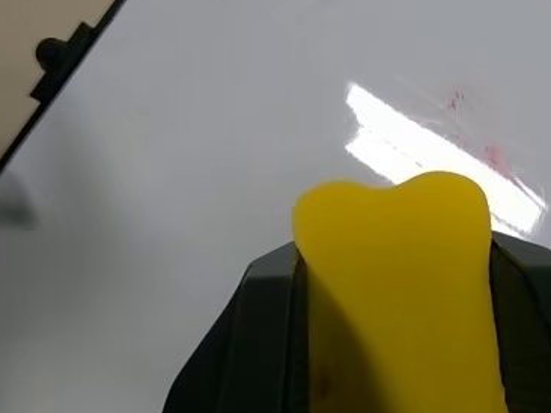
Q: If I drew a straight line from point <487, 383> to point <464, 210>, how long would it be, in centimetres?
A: approx. 2.8 cm
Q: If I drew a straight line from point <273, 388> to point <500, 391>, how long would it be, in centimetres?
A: approx. 3.8 cm
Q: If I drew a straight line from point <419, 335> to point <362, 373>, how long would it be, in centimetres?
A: approx. 1.0 cm
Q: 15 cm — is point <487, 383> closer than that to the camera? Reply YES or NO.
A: YES
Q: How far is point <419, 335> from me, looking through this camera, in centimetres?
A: approx. 8.6 cm
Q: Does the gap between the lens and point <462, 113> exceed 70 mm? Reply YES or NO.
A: YES
